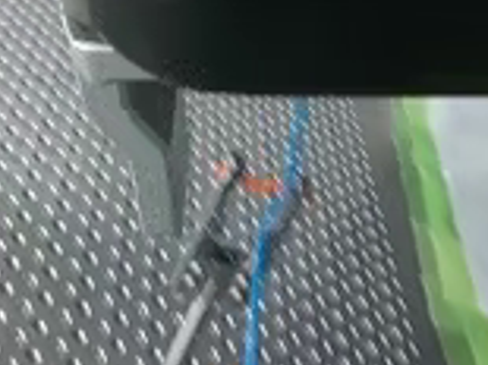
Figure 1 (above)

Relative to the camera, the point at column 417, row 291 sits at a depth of 62.8 cm.
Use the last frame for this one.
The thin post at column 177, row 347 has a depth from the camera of 38.8 cm.
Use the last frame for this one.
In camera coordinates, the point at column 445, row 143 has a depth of 83.8 cm.
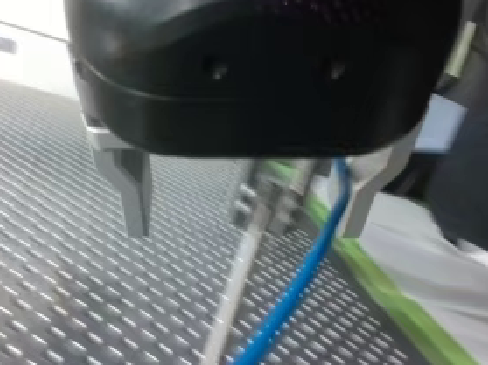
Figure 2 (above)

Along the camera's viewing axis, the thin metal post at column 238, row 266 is 22.9 cm out.
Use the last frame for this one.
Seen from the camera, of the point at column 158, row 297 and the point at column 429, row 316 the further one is the point at column 429, row 316.
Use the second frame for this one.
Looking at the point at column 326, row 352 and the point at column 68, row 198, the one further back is the point at column 68, row 198.
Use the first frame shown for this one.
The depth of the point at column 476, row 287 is 66.2 cm.
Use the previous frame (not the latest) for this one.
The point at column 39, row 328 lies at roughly 47.7 cm from the camera.
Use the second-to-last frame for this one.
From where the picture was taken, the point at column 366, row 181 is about 72.3 cm away.
